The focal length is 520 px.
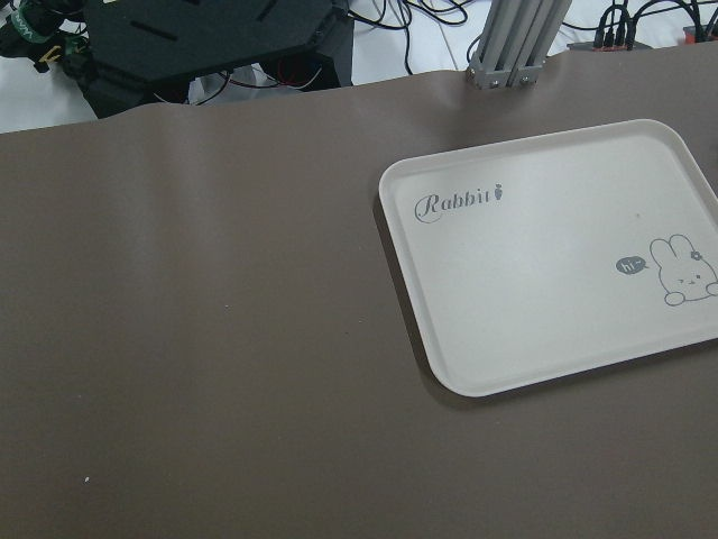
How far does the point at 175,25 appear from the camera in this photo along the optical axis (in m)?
0.518

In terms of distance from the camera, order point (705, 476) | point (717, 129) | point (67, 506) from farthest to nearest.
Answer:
1. point (717, 129)
2. point (705, 476)
3. point (67, 506)

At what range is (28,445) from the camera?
0.375 meters

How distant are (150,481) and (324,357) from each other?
0.496 feet

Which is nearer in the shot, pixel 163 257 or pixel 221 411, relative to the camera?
pixel 221 411

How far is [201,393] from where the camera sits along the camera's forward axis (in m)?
0.396

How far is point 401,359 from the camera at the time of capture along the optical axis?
41.5 cm

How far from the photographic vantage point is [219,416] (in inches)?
15.36

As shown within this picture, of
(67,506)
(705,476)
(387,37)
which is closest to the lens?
(67,506)

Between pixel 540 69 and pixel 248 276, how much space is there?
1.150 ft

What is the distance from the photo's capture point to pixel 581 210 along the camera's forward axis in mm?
479

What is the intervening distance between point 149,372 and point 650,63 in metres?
0.586

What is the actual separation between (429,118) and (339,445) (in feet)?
1.045

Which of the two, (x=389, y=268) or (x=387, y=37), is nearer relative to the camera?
(x=389, y=268)

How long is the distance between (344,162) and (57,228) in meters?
0.257

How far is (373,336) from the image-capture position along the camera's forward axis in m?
0.422

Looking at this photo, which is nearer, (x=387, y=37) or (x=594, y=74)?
(x=594, y=74)

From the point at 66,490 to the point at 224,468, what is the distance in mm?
110

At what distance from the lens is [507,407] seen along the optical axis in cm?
40.4

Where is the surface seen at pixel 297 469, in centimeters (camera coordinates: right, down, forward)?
(-4.5, 14.3, 37.8)

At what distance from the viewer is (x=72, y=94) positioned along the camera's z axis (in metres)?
0.631

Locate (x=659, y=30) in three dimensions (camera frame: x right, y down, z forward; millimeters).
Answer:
(402, -324, 696)

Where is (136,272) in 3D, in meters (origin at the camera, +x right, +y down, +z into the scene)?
(-0.185, 0.000, 0.433)
